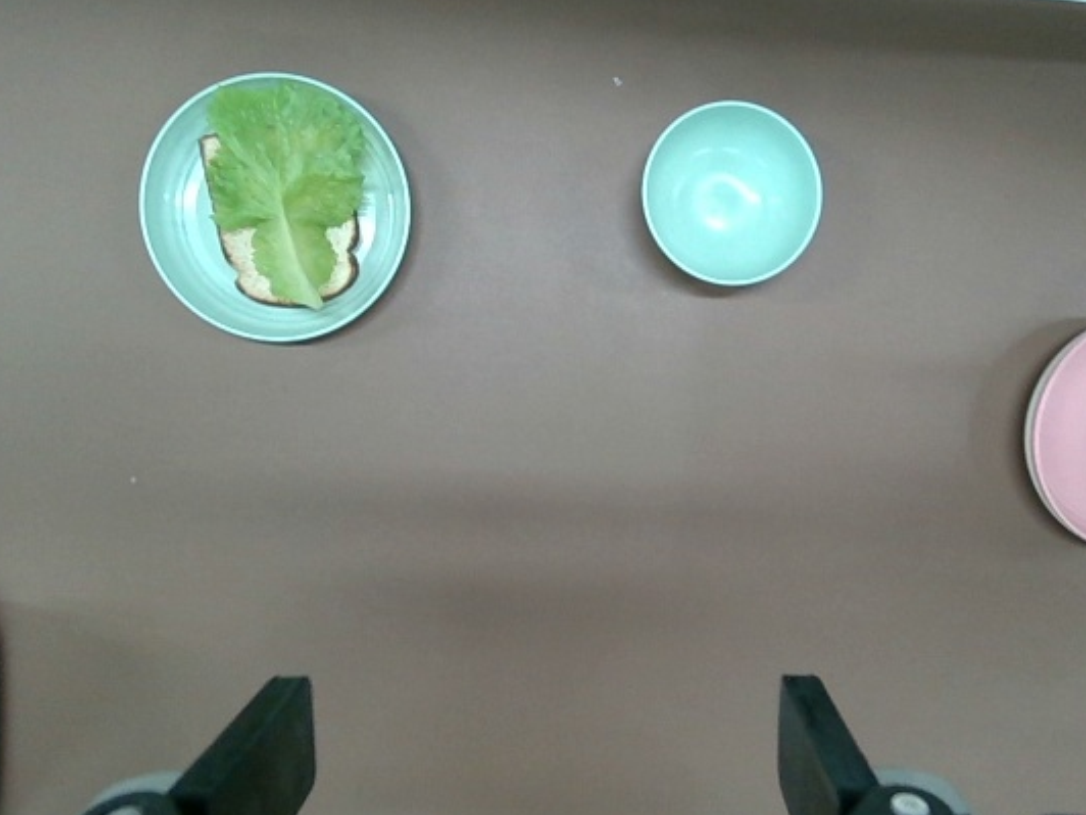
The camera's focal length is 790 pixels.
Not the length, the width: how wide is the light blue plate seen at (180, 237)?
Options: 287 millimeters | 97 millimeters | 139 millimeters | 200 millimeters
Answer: 200 millimeters
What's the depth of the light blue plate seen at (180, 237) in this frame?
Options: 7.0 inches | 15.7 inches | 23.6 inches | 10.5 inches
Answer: 23.6 inches
